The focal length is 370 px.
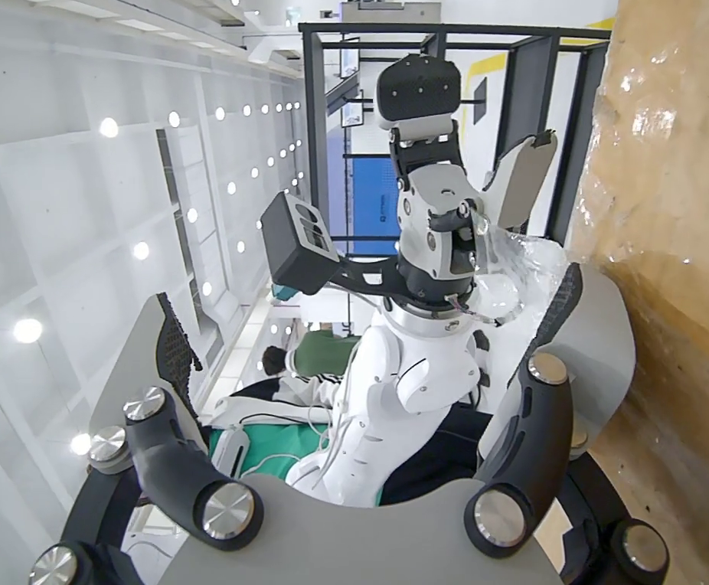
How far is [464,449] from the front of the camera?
35.97 inches

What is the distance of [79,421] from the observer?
433.8 cm

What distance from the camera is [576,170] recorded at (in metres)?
1.359

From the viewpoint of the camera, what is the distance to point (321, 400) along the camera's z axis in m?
1.006

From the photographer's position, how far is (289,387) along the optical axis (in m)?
1.023
